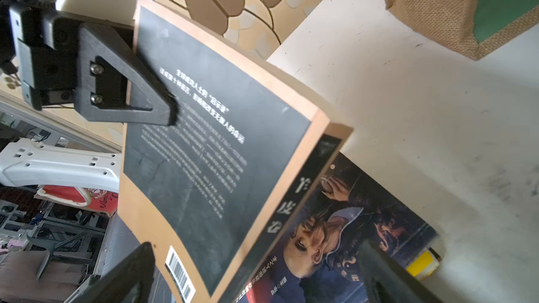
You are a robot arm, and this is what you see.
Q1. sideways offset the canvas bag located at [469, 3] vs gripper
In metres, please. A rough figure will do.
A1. That's 0.21 m to the right.

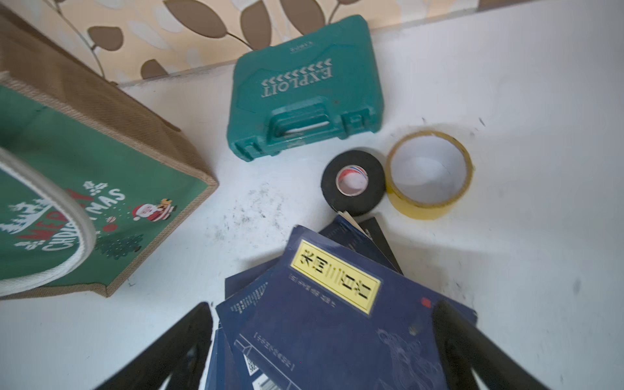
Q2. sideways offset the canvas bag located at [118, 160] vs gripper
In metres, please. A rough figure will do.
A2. That's 0.25 m to the left.

